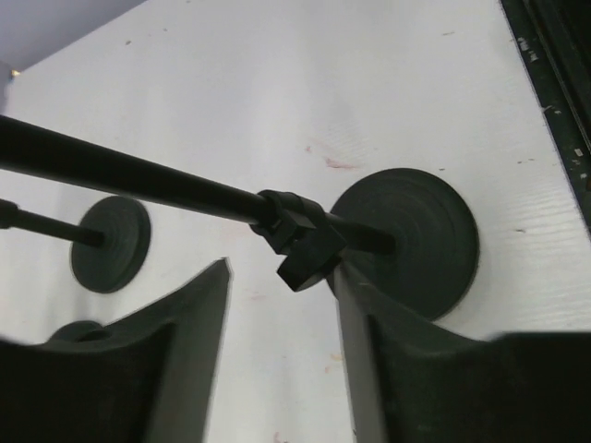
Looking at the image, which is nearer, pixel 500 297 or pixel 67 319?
pixel 500 297

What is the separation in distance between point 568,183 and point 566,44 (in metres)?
0.109

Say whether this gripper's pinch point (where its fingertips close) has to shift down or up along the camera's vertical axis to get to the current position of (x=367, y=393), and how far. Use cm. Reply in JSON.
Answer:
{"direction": "down", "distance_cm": 2.0}

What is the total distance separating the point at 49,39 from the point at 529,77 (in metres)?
0.712

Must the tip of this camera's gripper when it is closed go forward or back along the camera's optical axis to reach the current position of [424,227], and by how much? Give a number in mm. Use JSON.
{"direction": "forward", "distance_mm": 114}

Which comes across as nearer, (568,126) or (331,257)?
(331,257)

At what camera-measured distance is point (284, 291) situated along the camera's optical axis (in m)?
0.305

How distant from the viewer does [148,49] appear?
48.2 centimetres

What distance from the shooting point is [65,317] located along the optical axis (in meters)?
0.407

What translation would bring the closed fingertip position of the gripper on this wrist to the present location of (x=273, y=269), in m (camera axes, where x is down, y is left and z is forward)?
(0.019, 0.015, 0.166)

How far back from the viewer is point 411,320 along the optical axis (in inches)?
3.42

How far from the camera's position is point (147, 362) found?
0.068m

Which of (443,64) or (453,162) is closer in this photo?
(453,162)

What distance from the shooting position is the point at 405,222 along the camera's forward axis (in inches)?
10.62

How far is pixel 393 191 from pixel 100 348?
249 mm

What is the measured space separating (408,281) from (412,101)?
0.154m

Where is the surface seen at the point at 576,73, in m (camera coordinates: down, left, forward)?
(-0.110, -0.202, 0.259)

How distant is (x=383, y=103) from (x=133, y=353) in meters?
0.302

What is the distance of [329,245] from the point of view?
5.40 inches

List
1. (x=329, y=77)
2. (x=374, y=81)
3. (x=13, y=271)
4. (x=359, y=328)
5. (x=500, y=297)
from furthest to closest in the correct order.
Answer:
1. (x=13, y=271)
2. (x=329, y=77)
3. (x=374, y=81)
4. (x=500, y=297)
5. (x=359, y=328)

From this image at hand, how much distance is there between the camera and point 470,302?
0.811 feet

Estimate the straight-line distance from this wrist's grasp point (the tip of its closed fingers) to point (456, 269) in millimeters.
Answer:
151

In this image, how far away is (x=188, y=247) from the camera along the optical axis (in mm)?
360

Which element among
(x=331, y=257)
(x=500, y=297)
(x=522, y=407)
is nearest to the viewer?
(x=522, y=407)

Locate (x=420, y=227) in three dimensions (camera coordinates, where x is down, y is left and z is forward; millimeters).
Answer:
(1, -90, 264)

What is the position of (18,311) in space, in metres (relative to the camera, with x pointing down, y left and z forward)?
(0.107, 0.349, 0.445)
